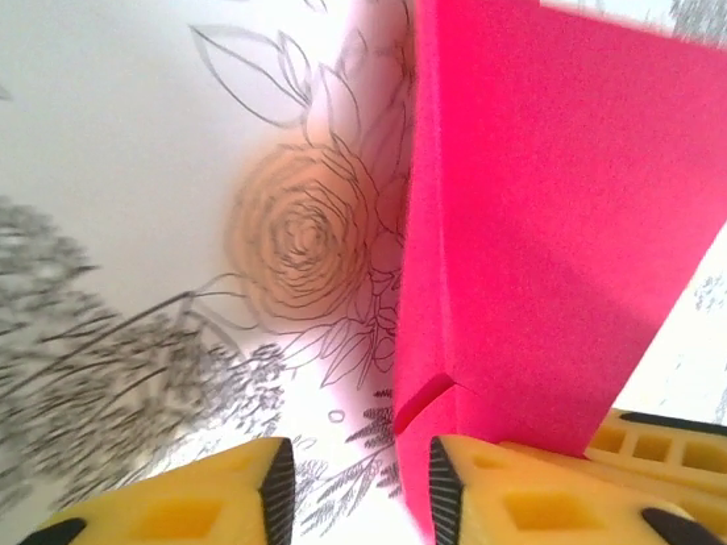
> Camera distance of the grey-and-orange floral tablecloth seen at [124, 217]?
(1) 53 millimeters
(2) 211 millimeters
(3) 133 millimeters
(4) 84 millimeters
4
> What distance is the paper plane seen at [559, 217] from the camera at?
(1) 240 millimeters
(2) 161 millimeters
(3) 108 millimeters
3
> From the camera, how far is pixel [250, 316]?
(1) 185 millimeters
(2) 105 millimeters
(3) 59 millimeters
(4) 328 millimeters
2
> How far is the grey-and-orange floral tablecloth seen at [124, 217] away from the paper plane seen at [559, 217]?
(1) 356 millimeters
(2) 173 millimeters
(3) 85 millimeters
3
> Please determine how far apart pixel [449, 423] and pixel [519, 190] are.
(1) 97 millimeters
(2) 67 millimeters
2
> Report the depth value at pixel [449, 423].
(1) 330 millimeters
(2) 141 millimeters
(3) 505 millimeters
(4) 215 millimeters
2
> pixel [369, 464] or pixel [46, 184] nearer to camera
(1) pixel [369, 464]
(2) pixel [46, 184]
2
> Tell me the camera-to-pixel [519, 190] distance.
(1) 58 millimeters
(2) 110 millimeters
2
